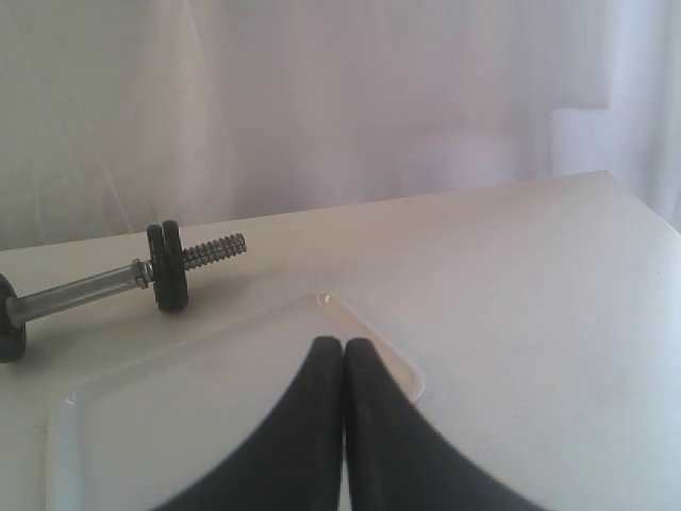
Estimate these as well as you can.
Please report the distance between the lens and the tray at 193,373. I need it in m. 0.477 m
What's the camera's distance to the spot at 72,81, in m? 0.659 m
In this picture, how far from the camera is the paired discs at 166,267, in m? 0.524 m
